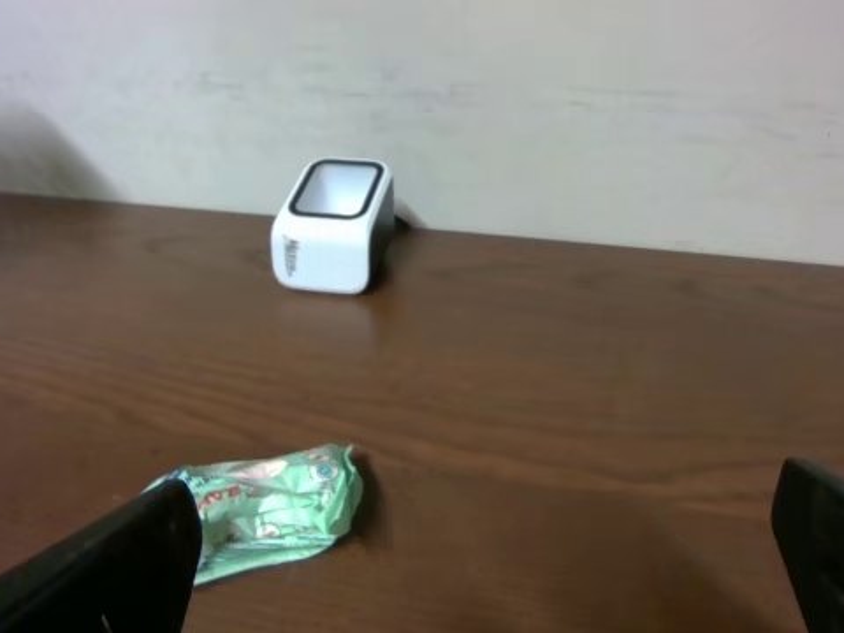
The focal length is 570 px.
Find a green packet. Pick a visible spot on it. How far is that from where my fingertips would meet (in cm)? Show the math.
Where the fingertips would meet: at (472, 523), depth: about 9.5 cm
Green packet: at (276, 503), depth: about 25.6 cm
Forward = object depth - fingertip depth = 25.6 - 9.5 = 16.1 cm
Right of the fingertips: about -8.8 cm
Down from the fingertips: about 5.0 cm
Total distance = sqrt(forward^2 + right^2 + down^2) = sqrt(16.1^2 + (-8.8)^2 + 5.0^2) = 19.0 cm
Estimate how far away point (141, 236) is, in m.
0.609
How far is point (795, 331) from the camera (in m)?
0.467
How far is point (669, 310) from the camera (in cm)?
49.2
